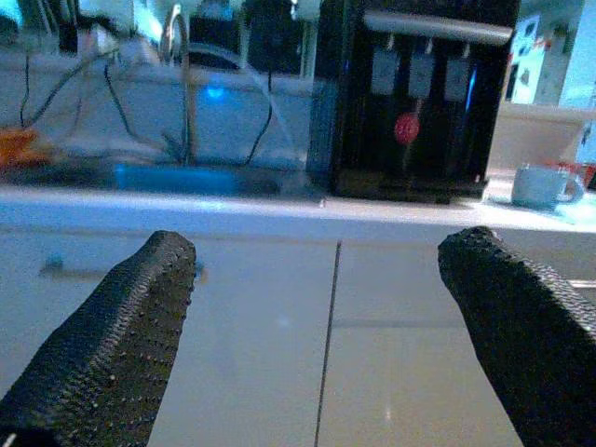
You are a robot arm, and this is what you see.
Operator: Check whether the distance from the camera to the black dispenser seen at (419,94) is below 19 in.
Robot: no
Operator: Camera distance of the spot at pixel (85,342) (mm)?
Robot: 60 mm
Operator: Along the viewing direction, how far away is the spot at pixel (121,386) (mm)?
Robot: 61 mm
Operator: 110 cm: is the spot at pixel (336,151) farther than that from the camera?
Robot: no
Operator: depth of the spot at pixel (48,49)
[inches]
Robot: 35.1 in
